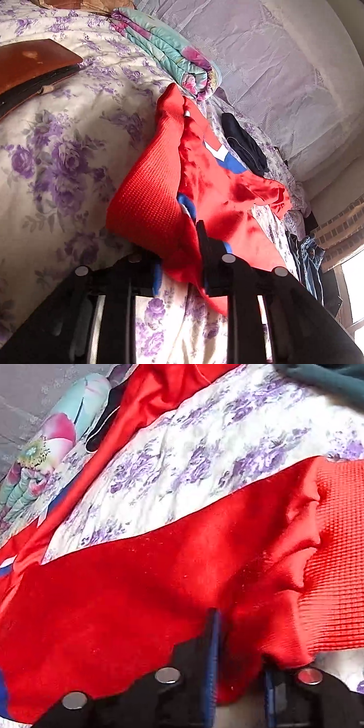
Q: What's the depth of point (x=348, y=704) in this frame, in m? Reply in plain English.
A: Approximately 0.058 m.
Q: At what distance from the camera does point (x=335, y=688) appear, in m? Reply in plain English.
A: Close to 0.065 m.
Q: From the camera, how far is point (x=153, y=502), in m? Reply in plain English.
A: That's 0.247 m.
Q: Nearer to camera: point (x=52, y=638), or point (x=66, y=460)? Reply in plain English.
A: Should be point (x=52, y=638).
